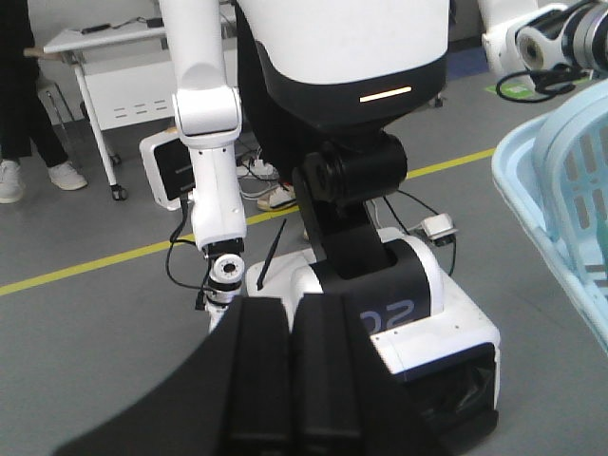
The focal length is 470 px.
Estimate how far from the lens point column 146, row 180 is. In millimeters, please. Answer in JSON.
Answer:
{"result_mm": 2536}
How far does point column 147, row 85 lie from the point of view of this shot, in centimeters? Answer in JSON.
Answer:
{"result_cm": 224.3}
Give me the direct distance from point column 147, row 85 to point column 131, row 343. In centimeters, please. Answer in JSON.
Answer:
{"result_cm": 127.9}
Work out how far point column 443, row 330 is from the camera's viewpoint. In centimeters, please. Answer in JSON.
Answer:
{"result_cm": 94.4}
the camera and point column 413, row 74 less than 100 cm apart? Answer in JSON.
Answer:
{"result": true}
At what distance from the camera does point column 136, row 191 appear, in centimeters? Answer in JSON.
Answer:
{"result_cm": 244.4}
